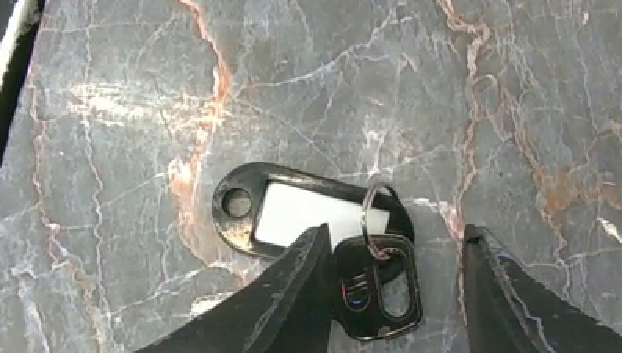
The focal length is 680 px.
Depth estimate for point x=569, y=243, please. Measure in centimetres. 16.0 centimetres
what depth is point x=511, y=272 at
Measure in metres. 0.111 metres
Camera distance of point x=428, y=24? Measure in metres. 0.174 metres
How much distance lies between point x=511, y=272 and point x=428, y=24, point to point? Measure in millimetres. 84 millimetres
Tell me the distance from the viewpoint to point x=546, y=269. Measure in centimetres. 15.9 centimetres
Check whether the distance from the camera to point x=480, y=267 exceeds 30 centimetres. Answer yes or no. no
